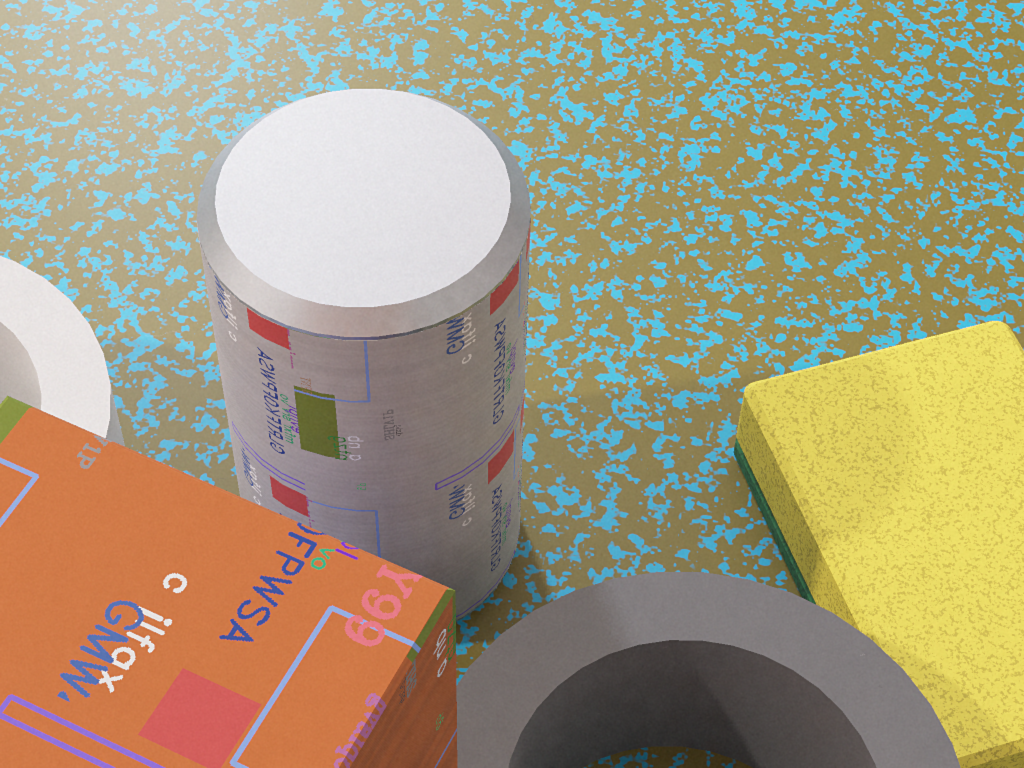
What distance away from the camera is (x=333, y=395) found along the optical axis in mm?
399

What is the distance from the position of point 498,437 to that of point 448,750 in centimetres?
18.4

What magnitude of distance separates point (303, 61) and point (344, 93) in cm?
18.4

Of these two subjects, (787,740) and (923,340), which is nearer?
(787,740)

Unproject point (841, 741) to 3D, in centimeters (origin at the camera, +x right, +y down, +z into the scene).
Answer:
(6.8, 7.4, 42.3)

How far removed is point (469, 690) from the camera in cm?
41.8

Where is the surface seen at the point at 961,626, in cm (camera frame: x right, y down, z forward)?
(10.0, 5.4, 45.3)

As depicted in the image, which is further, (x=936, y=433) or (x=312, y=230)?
(x=936, y=433)

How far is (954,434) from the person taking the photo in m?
0.48

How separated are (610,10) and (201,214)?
0.24 m

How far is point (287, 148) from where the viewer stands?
0.41 meters

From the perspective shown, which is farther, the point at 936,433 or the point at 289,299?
the point at 936,433

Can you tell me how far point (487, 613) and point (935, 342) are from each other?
0.13 m

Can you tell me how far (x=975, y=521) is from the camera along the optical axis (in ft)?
1.54

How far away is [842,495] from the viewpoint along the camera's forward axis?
473mm

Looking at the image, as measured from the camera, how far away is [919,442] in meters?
0.48

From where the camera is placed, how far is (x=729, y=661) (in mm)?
431
